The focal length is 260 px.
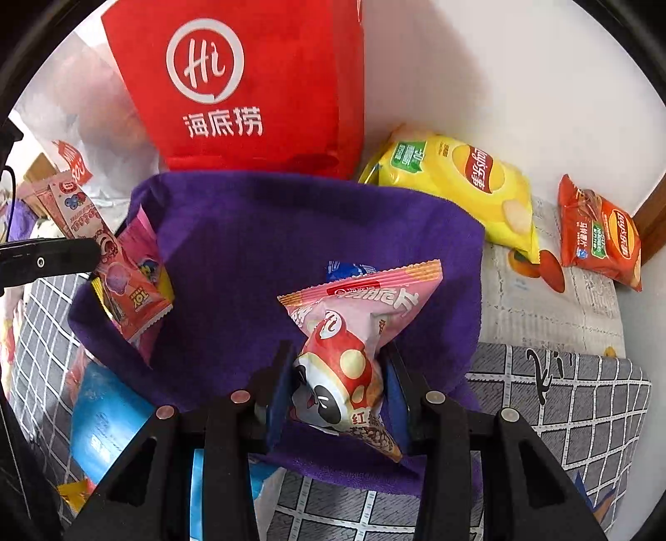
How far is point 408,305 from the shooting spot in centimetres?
10.1

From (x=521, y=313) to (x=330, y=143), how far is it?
0.214 meters

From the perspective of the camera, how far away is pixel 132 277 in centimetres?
12.4

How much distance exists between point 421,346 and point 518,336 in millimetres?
98

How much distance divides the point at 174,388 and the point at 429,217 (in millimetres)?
231

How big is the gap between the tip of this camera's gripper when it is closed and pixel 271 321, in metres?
0.071

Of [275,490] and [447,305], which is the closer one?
[275,490]

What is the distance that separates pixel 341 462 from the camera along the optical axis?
11.2cm

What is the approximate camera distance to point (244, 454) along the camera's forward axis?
57mm

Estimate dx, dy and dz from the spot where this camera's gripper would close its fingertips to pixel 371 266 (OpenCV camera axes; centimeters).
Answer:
(2.3, -4.9, 6.5)

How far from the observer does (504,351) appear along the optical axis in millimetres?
158

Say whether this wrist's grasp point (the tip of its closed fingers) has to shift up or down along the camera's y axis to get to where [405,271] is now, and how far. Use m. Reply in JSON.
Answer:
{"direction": "up", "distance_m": 0.042}

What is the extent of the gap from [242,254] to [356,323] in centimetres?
15.2

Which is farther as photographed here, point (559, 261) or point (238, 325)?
point (559, 261)

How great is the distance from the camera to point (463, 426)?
61 mm

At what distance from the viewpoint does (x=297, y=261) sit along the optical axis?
0.202m

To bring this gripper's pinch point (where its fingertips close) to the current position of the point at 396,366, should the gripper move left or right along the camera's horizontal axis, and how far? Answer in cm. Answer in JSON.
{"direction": "right", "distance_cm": 2.1}

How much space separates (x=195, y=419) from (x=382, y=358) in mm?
75

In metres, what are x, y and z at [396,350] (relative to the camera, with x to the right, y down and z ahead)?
(0.024, 0.028, 0.103)

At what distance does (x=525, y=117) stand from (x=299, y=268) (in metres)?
0.293

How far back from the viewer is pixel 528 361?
0.152 meters

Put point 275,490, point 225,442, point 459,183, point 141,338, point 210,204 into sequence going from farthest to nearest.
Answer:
1. point 210,204
2. point 459,183
3. point 141,338
4. point 275,490
5. point 225,442

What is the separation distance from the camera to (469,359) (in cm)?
12.4

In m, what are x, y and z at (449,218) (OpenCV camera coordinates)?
(0.085, -0.050, 0.182)

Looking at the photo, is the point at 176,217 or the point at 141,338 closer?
the point at 141,338

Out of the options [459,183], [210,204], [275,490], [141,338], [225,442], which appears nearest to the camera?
[225,442]

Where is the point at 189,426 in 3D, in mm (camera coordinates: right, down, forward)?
(-48, 46, 63)
